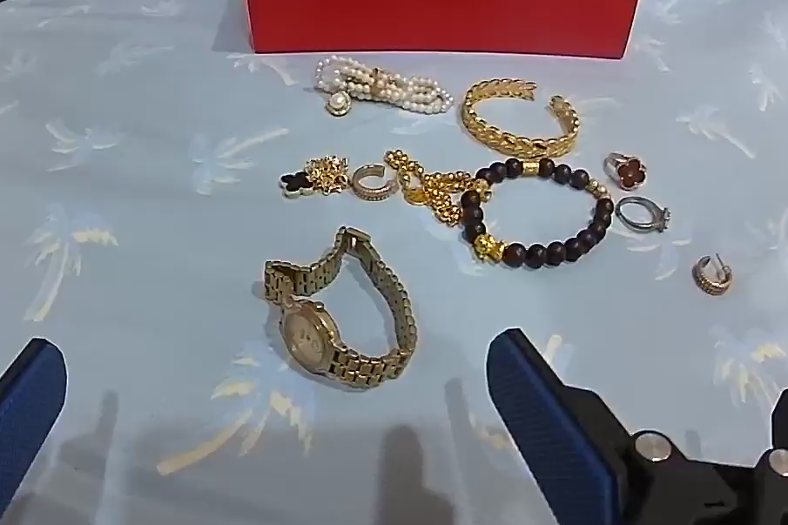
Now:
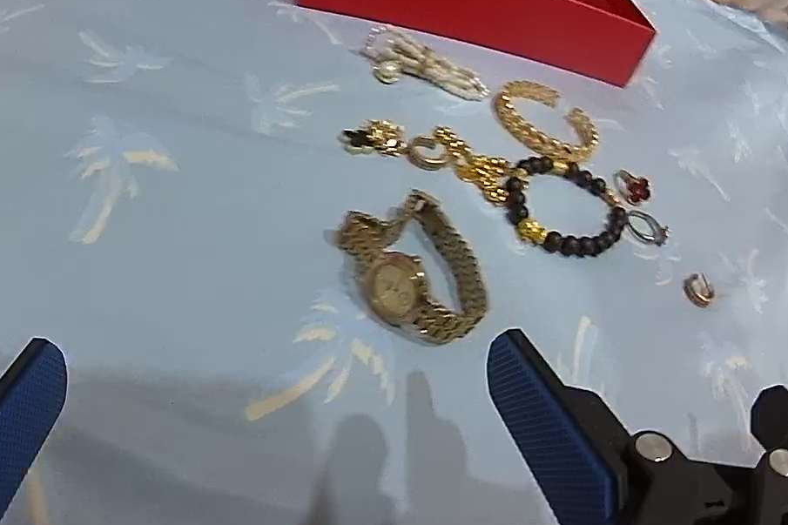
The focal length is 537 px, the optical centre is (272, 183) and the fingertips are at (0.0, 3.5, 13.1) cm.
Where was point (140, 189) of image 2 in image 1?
[84, 267]
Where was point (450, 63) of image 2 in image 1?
[405, 80]
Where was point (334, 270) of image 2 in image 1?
[260, 322]
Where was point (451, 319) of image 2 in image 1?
[367, 364]
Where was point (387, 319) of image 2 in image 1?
[309, 368]
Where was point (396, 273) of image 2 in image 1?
[304, 323]
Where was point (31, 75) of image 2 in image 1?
[2, 171]
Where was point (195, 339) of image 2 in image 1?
[119, 401]
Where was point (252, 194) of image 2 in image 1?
[184, 256]
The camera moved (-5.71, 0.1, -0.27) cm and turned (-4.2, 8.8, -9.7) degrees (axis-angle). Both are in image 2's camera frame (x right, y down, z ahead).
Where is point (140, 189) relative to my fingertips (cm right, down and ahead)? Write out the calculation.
Same point in image 1: (84, 267)
Lens distortion: small
With the camera's turn undone = (84, 267) rotated by (4.2, -8.8, 9.7) degrees = (-22, 190)
Parallax in x = -22 - 140 = -162 px
Pixels from centre = -22 - 272 = -294 px
Depth = (focal length * move right - pixels from centre * move ahead) / parallax = (537 * (-5.71) - (-294) * (-0.27)) / (-162) = (-3066.27 - 79.38) / (-162) = -3145.65 / (-162) = 19.4 cm
Right of the camera = (x - centre x) * depth / focal length = (140 - 272) * 19.4 / 537 = -4.8 cm
Down from the camera = (y - centre y) * depth / focal length = (189 - 183) * 19.4 / 537 = 0.2 cm
From the fingertips = (right, down, depth) - fingertips = (-4.8, 0.2, 19.4) - (0.0, 3.5, 13.1) = (-4.8, -3.3, 6.3) cm
Would the fingertips close on that exact spot? no
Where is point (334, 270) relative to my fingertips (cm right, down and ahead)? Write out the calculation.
Same point in image 1: (260, 322)
Lens distortion: small
With the camera's turn undone = (260, 322) rotated by (4.2, -8.8, 9.7) degrees = (158, 272)
Parallax in x = 158 - 334 = -176 px
Pixels from centre = 158 - 272 = -114 px
Depth = (focal length * move right - pixels from centre * move ahead) / parallax = (537 * (-5.71) - (-114) * (-0.27)) / (-176) = (-3066.27 - 30.78) / (-176) = -3097.05 / (-176) = 17.6 cm
Right of the camera = (x - centre x) * depth / focal length = (334 - 272) * 17.6 / 537 = 2.0 cm
Down from the camera = (y - centre y) * depth / focal length = (270 - 183) * 17.6 / 537 = 2.9 cm
From the fingertips = (right, down, depth) - fingertips = (2.0, 2.9, 17.6) - (0.0, 3.5, 13.1) = (2.0, -0.6, 4.5) cm
Would the fingertips close on that exact spot? no
